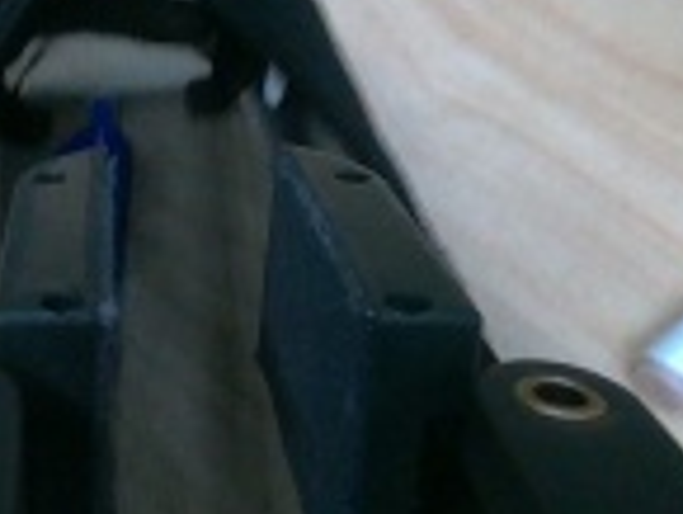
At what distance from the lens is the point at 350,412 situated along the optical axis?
0.081 m

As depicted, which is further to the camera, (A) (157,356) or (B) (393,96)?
(B) (393,96)

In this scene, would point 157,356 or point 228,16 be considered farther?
point 157,356

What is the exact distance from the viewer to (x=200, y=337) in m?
0.203

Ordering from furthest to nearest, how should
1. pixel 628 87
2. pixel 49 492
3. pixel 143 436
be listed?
pixel 628 87 > pixel 143 436 > pixel 49 492

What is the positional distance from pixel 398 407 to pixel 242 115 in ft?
0.493

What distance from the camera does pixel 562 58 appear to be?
23.8cm

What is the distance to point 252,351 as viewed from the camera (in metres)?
0.203

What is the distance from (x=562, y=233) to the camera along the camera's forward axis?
0.222 metres

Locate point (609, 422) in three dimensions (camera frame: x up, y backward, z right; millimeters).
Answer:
(-11, -77, 17)

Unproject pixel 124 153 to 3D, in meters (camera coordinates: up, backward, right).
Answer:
(0.022, -0.215, -0.046)

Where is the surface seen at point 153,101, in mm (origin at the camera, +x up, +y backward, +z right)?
(34, -221, -41)

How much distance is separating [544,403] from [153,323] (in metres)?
0.134

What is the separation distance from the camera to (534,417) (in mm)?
76

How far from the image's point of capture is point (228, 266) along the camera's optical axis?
8.24 inches

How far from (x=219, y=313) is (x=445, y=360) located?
13.0 cm

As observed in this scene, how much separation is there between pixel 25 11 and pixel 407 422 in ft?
0.326

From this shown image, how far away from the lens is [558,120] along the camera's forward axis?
23.2cm

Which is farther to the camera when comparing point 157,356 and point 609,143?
point 609,143

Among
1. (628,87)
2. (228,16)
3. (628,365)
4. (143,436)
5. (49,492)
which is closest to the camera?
(49,492)

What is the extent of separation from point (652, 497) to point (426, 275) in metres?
0.023

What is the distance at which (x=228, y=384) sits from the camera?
20.0cm

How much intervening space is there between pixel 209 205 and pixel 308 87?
0.083 metres
